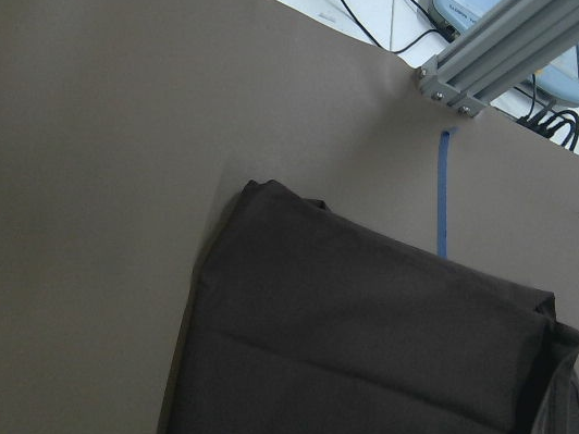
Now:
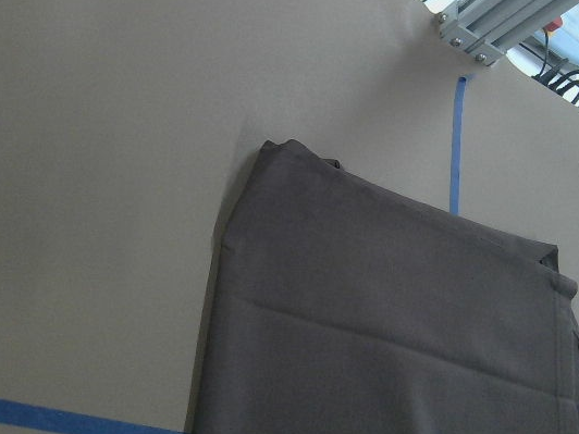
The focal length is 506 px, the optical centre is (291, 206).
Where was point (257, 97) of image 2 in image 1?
[231, 171]
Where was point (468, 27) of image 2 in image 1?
[448, 82]
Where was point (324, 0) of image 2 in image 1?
[300, 64]
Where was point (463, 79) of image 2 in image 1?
[446, 134]
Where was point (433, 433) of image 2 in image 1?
out of view
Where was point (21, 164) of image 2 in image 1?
out of view
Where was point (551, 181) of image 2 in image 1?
[544, 230]
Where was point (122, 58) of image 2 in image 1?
[88, 144]
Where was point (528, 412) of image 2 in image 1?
out of view
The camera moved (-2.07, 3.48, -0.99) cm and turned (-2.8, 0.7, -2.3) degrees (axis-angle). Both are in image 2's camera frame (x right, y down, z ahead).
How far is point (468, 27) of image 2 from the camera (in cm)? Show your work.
Match in image 1: (448, 82)
Lens distortion: small
Corrected for the turn = (448, 82) rotated by (2.8, -0.7, 2.3) degrees = (449, 62)
Disparity in y = 62 - 27 = 35 px
Pixels from centre = 62 - 206 = -144 px
Depth = (focal length * move down - pixels from centre * move ahead) / disparity = (506 * 3.48 - (-144) * (-0.99)) / 35 = (1760.88 - 142.56) / 35 = 1618.32 / 35 = 46.2 cm
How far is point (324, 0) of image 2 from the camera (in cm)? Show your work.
Match in image 1: (300, 64)
Lens distortion: small
Corrected for the turn = (300, 64) rotated by (2.8, -0.7, 2.3) degrees = (300, 37)
Disparity in y = 37 - 0 = 37 px
Pixels from centre = 37 - 206 = -169 px
Depth = (focal length * move down - pixels from centre * move ahead) / disparity = (506 * 3.48 - (-169) * (-0.99)) / 37 = (1760.88 - 167.31) / 37 = 1593.57 / 37 = 43.1 cm
